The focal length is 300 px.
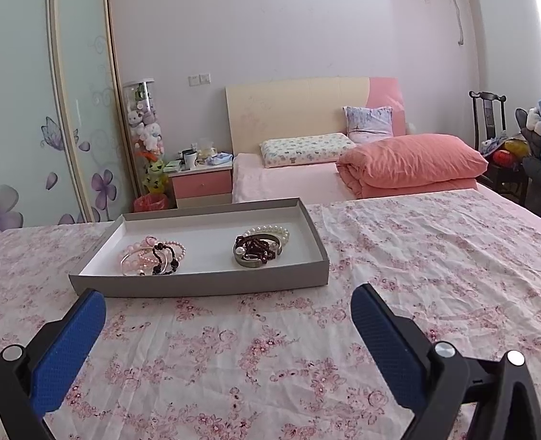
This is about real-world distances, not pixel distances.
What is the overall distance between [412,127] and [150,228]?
2.45 meters

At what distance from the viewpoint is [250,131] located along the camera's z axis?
220.6 cm

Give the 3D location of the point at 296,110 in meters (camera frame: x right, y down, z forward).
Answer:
(0.216, -0.842, 2.179)

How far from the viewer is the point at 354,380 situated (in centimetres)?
21.2

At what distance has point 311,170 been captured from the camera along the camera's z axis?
1789mm

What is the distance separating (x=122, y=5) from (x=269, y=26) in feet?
4.08

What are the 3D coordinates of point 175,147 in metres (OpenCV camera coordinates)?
(-0.768, -0.593, 2.265)

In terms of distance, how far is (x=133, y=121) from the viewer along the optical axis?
1956mm

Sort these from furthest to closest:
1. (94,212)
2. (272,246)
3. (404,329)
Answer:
(94,212) → (272,246) → (404,329)

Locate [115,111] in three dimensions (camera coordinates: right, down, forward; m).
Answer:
(-1.201, -0.853, 1.985)

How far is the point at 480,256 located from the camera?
0.34m

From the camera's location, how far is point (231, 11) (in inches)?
74.00

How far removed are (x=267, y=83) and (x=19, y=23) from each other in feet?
5.79

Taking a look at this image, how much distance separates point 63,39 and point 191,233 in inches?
66.66

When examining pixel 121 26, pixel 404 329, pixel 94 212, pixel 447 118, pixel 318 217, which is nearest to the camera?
pixel 404 329

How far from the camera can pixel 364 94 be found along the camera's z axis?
2.17m

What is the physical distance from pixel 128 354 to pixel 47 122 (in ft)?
4.96

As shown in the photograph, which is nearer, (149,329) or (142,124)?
(149,329)

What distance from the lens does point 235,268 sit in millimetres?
377

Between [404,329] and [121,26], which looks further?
[121,26]

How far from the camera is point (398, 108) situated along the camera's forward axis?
2201 millimetres

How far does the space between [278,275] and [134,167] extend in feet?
7.73

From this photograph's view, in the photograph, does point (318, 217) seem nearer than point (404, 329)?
No
